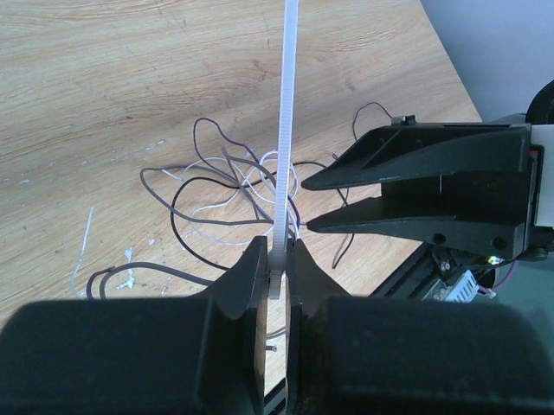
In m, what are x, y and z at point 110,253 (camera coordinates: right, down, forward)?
(-0.163, 0.044, 0.328)

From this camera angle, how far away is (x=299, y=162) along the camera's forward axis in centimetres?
45.9

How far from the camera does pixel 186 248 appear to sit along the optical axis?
36.3 cm

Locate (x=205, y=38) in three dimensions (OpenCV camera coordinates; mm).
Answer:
(-92, -217, 429)

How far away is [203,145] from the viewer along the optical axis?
0.40 meters

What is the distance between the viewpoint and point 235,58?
0.44 metres

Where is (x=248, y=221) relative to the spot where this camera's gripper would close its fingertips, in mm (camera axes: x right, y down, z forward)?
(-29, -2, 254)

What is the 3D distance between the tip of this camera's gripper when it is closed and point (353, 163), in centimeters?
10.4

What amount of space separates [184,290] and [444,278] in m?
0.40

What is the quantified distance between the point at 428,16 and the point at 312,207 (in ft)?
1.95

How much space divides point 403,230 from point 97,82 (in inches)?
13.33

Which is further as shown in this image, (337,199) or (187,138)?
(337,199)

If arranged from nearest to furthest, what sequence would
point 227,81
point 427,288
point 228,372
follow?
point 228,372 → point 227,81 → point 427,288

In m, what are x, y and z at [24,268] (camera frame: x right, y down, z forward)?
(-0.222, 0.053, 0.294)

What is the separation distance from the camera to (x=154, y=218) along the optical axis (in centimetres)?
35.4

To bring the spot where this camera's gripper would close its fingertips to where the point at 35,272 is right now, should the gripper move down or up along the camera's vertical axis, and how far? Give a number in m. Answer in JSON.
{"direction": "down", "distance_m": 0.039}

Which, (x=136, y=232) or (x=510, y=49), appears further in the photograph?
(x=510, y=49)

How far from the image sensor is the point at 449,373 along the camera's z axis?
1.17 inches

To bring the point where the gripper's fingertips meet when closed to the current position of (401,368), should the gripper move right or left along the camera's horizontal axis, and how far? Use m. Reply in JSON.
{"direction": "right", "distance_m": 0.017}

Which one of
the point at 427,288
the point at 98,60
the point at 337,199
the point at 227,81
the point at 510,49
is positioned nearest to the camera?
the point at 98,60

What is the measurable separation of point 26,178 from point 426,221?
1.112 ft

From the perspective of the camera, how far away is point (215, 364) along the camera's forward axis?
0.05 meters

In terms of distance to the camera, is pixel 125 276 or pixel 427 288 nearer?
pixel 125 276

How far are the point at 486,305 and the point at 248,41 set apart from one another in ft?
1.61

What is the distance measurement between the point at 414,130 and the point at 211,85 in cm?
27.5

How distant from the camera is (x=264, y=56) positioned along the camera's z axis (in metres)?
0.47

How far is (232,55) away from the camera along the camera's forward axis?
1.451ft
